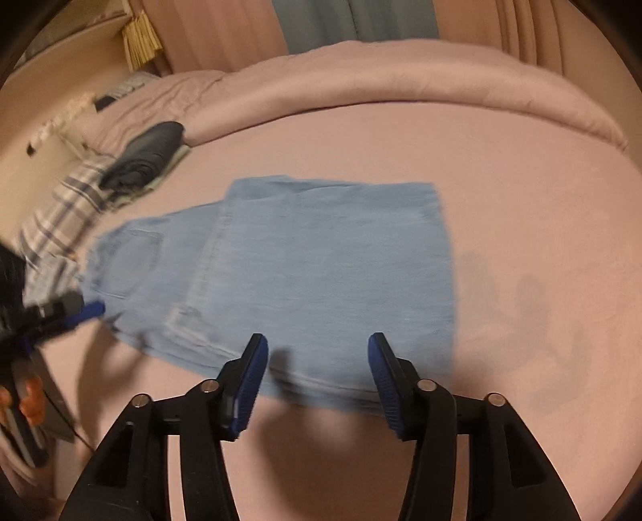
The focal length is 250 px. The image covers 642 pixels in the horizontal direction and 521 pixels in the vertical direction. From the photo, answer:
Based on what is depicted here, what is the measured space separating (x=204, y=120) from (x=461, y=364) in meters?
0.634

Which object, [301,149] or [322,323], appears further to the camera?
[301,149]

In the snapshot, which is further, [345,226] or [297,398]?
[345,226]

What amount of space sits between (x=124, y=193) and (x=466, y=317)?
0.601 metres

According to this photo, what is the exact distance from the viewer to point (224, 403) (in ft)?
0.225

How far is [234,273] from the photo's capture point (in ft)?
0.624

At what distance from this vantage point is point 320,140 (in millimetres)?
311

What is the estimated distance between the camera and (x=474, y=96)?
26.1 centimetres

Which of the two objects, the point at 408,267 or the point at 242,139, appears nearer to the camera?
the point at 408,267

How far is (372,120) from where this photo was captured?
0.308 m

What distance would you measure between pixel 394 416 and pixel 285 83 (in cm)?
52.1

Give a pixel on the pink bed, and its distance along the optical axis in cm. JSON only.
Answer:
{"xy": [522, 225], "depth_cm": 14.9}

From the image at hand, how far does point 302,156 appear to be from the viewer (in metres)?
0.295

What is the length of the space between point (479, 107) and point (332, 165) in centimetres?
27.4

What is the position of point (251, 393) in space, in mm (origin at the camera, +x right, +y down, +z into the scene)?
(-26, 47, 83)

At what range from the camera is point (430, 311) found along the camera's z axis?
0.139m

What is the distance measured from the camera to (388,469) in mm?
94

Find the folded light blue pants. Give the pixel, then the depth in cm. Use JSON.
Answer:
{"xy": [305, 265], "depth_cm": 17.6}

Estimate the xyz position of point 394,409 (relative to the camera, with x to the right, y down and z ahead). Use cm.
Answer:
(2.5, 4.7, 7.2)
